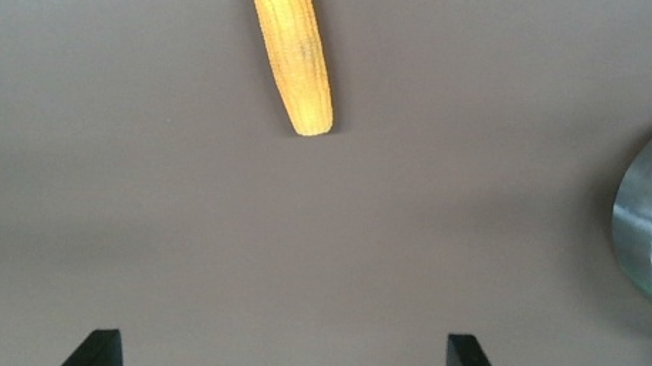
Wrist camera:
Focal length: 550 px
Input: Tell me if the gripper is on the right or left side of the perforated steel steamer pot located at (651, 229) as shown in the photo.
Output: left
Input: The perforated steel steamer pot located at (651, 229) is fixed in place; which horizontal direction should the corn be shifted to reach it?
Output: right
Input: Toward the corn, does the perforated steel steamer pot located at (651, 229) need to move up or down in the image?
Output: up
